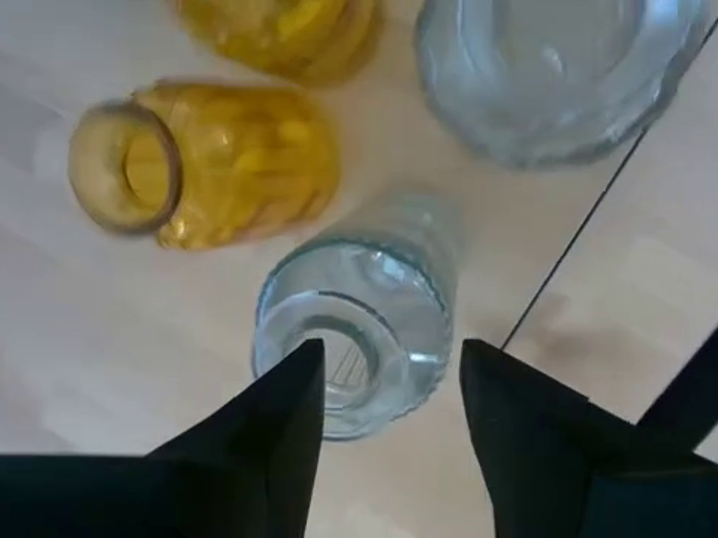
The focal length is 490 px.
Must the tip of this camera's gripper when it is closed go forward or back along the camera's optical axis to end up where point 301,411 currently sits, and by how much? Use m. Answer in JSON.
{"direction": "back", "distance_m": 0.035}

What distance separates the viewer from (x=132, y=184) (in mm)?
138

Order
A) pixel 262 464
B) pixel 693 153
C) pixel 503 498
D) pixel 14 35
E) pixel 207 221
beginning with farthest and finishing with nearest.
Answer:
pixel 14 35, pixel 693 153, pixel 207 221, pixel 503 498, pixel 262 464

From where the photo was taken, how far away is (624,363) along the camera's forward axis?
265mm

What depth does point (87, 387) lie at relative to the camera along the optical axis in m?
0.352

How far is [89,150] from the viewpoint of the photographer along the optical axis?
0.424 feet

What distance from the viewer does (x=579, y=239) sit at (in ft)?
0.836

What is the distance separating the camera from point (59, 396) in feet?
1.180

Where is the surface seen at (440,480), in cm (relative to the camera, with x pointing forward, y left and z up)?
(30.6, -5.1, -13.4)

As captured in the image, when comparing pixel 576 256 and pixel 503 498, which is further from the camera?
pixel 576 256

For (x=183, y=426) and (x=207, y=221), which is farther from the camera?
(x=183, y=426)

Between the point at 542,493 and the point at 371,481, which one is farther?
the point at 371,481

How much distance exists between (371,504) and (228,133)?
0.269 m

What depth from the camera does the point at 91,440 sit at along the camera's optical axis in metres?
0.363

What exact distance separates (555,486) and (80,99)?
0.333 meters

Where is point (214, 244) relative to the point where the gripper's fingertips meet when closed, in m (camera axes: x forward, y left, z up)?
(0.047, 0.054, 0.028)

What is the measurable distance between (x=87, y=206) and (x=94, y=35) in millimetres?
200

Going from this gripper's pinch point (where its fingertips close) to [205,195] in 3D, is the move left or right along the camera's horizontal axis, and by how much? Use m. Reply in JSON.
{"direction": "left", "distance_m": 0.052}

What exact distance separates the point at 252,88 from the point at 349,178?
67mm

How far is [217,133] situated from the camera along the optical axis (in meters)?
0.143

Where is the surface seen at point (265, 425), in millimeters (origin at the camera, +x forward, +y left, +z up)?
(66, 13, -21)

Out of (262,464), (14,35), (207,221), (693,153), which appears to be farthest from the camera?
(14,35)

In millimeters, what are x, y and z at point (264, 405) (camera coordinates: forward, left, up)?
(72, 14, -21)

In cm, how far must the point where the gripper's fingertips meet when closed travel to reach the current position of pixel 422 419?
20.5

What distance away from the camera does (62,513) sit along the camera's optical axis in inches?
1.40

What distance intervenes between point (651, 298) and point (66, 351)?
0.382 metres

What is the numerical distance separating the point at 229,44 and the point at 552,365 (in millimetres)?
230
